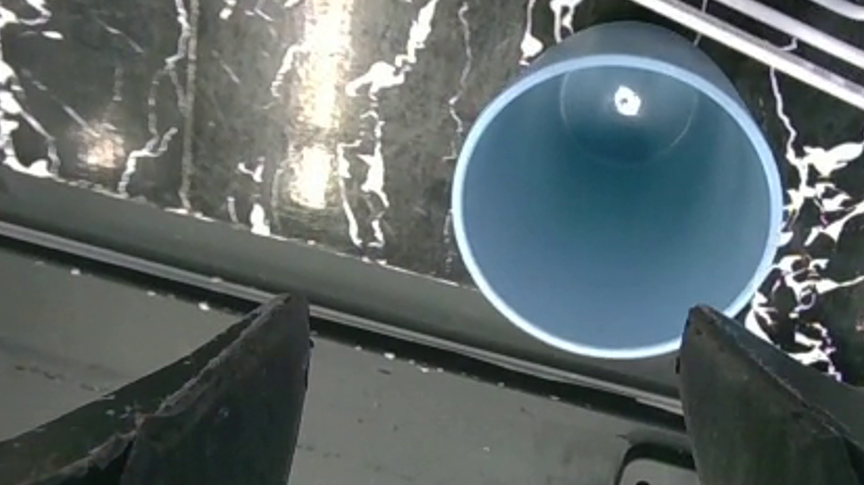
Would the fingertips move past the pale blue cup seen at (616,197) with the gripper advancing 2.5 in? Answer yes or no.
no
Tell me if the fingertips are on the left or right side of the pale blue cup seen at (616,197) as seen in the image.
left
